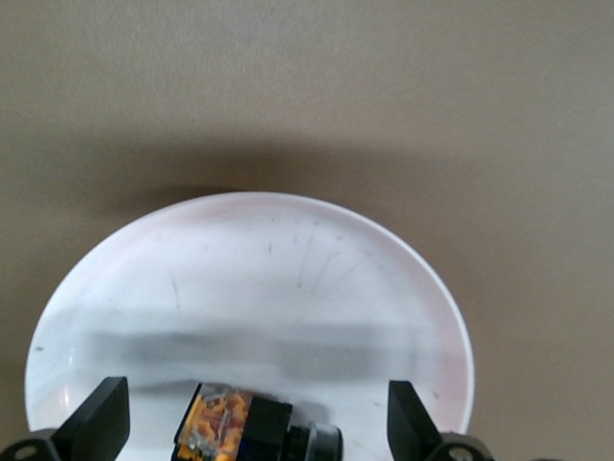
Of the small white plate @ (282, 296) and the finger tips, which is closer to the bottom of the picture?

The finger tips.

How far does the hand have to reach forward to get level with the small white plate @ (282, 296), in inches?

About 1.2 inches.

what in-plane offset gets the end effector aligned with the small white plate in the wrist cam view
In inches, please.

Right by 0.3 inches, up by 1.1 inches.

